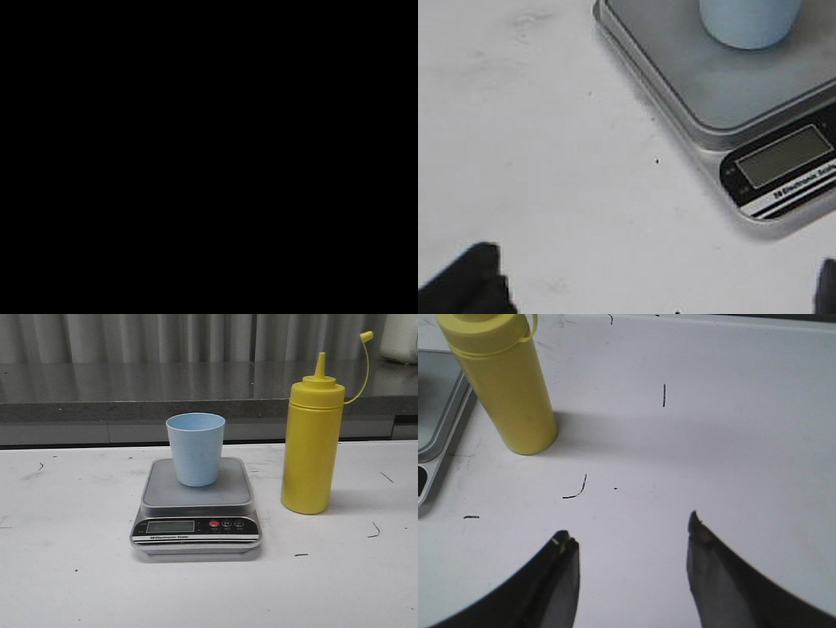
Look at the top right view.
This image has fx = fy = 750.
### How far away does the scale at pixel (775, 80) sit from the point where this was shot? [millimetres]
Depth: 432 millimetres.

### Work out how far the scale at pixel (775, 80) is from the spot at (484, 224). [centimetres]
19 centimetres or so.

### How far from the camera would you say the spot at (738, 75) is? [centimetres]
43 centimetres or so.

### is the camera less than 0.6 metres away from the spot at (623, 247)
Yes

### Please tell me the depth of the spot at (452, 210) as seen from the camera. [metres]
Looks like 0.43 metres.

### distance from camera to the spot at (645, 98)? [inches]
About 19 inches.

